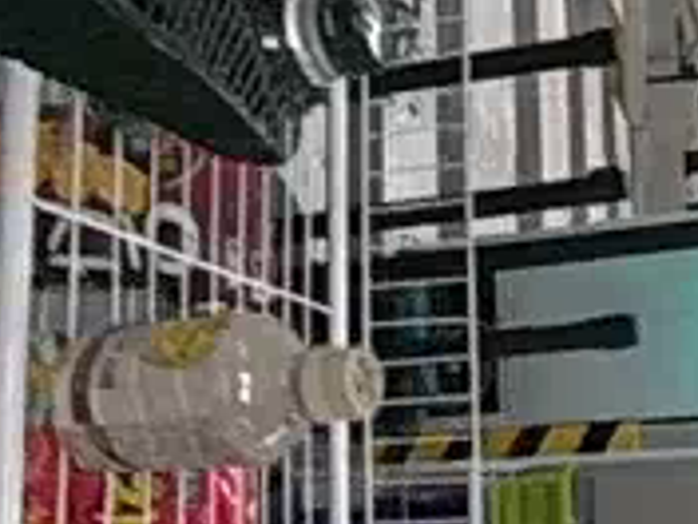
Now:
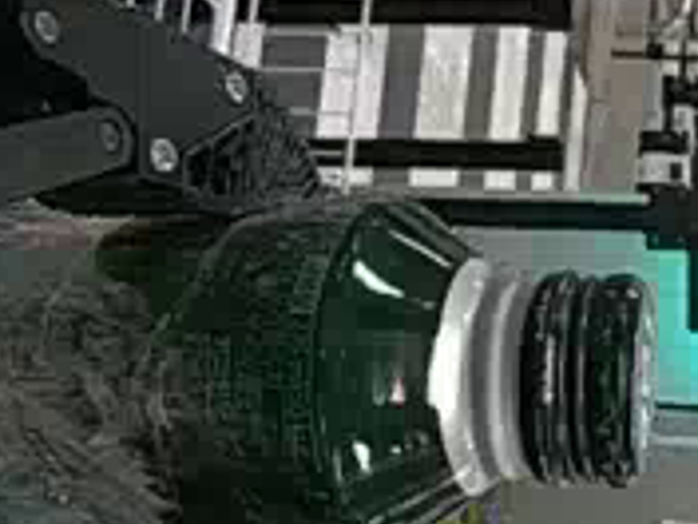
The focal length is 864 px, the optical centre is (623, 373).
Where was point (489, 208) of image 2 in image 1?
[561, 245]
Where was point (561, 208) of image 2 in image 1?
[633, 234]
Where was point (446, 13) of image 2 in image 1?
[494, 67]
